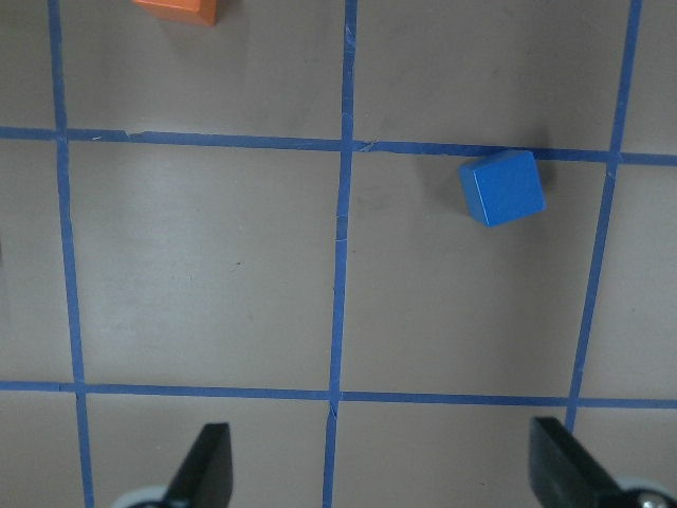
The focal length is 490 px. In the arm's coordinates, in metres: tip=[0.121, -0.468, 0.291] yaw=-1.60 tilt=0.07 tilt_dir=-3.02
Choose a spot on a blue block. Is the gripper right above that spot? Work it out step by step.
Blue block: at (501, 182)
Where the gripper would land: (351, 265)
Error right in the image ≈ 0.119 m
Error up in the image ≈ 0.075 m
Image right, in the arm's axes = (cos(yaw), sin(yaw)) = (cos(-1.60), sin(-1.60)) = (-0.029, -1.000)
Image up, in the arm's axes = (-sin(yaw), cos(yaw)) = (1.000, -0.029)
Move = error right × image right + error up × image up = 0.119 × (-0.029, -1.000) + 0.075 × (1.000, -0.029) = (0.072, -0.121) m
Goal = tip + move = (0.121, -0.468) + (0.072, -0.121) = (0.193, -0.589) m
Distance to move = √(0.072² + (-0.121)²) = 0.141 m
Lined up (within 0.02 m)? 0.141 ≥ 0.02, so no
